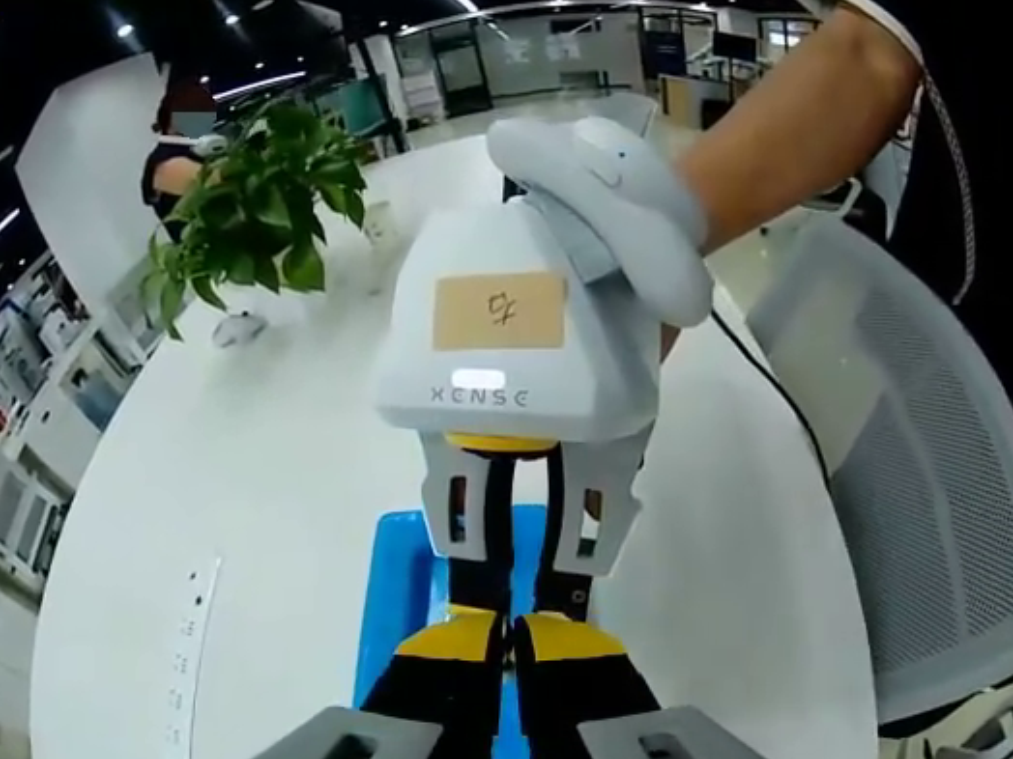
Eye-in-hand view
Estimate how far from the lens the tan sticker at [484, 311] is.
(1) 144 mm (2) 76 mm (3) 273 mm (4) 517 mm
(2)
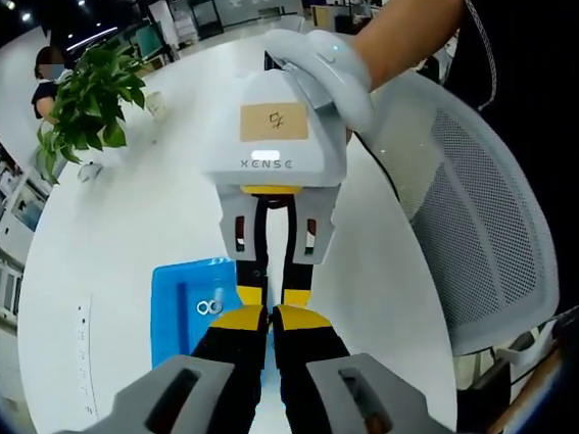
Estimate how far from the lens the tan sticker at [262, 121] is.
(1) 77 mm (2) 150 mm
(1)
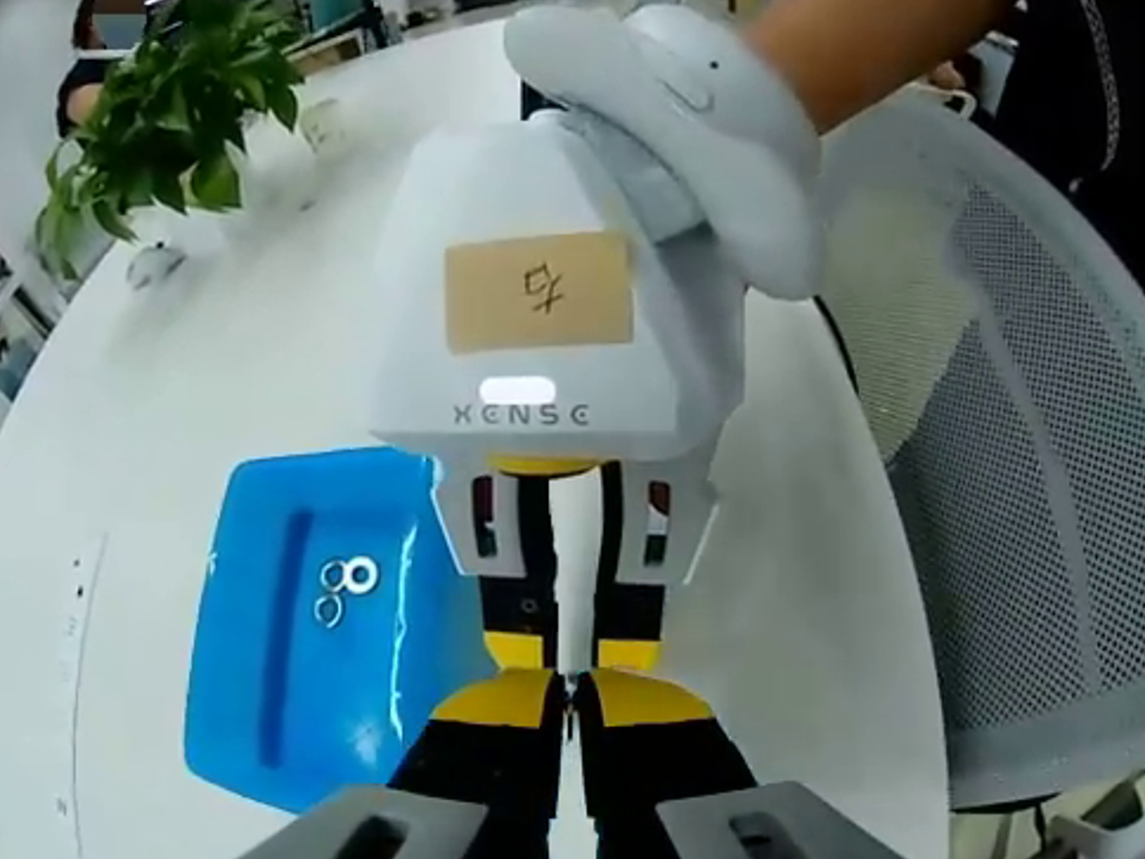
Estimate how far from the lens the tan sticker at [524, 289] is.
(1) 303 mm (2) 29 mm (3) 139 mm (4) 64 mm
(4)
